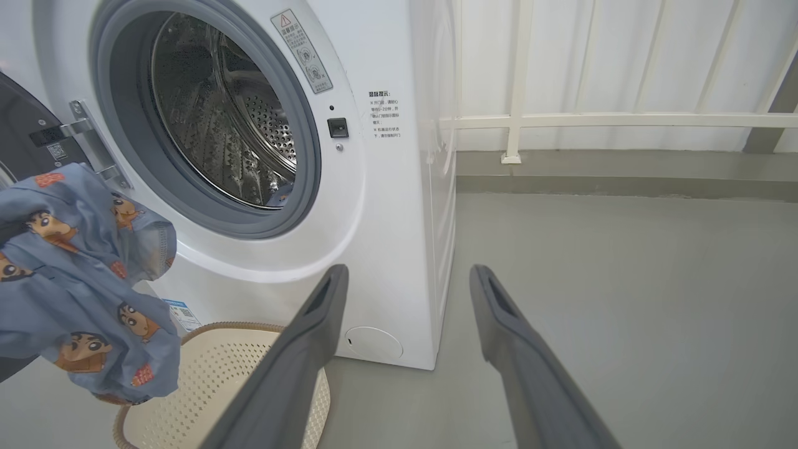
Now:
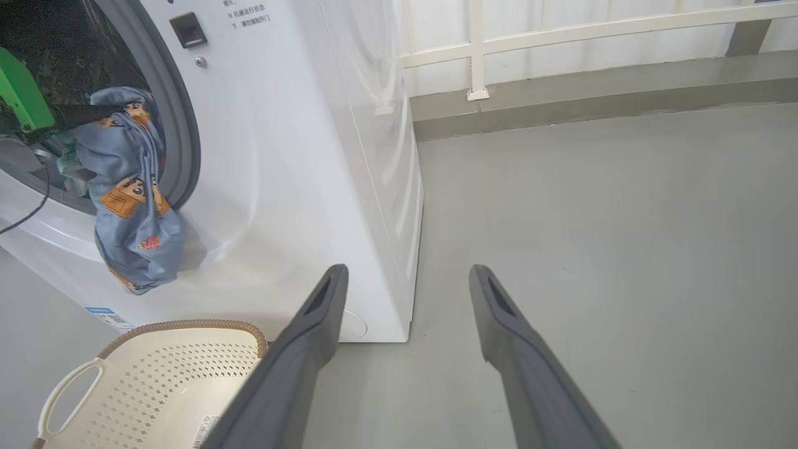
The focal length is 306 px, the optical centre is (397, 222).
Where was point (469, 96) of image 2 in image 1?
[503, 159]
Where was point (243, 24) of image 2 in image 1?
[382, 135]
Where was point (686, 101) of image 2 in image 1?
[702, 189]
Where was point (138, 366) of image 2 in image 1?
[206, 356]
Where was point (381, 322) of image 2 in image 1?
[416, 349]
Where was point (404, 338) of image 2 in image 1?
[432, 366]
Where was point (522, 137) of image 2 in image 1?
[547, 202]
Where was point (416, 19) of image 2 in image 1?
[465, 91]
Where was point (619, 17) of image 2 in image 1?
[644, 110]
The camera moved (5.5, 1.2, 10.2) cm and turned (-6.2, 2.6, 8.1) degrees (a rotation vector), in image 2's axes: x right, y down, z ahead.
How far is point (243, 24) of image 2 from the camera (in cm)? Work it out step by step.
Match in image 1: (382, 135)
Lens distortion: small
With the camera's turn undone = (382, 135) rotated by (6.2, -2.6, -8.1) degrees = (352, 102)
Shift in x = 352 - 243 = 109 px
Pixels from centre = 352 - 397 = -45 px
Depth = (focal length × move right - pixels from centre × move ahead) / shift = (306 × 5.5 - (-45) × 10.2) / 109 = (1683 - (-459)) / 109 = 2142 / 109 = 19.7 cm
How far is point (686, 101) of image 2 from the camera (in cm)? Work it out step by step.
Match in image 1: (702, 189)
Lens distortion: too large to triangulate
Depth ≈ 83.0 cm
